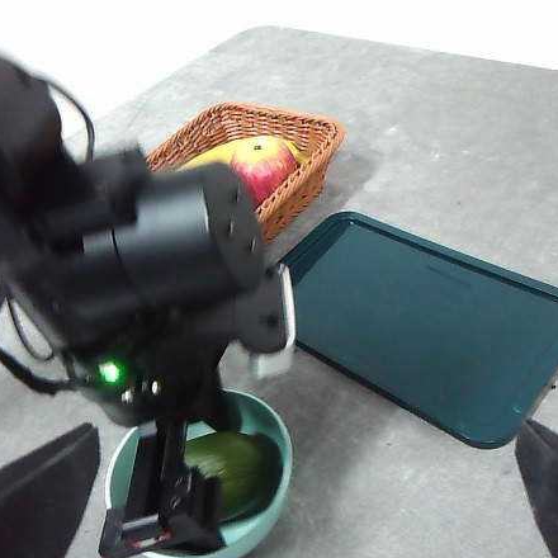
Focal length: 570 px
**Question:** Can you confirm the dull green avocado located at (232, 468) lies to the right of the end effector?
(A) No
(B) Yes
**Answer:** A

**Question:** Robot, how far are your fingertips from the dark green tray located at (438, 324)?
(A) 36.9 centimetres
(B) 115.2 centimetres
(C) 203.3 centimetres
(D) 65.2 centimetres
**Answer:** A

**Question:** Euclidean distance, fingertips → the pale teal bowl located at (279, 480)?
(A) 19.3 centimetres
(B) 27.2 centimetres
**Answer:** B

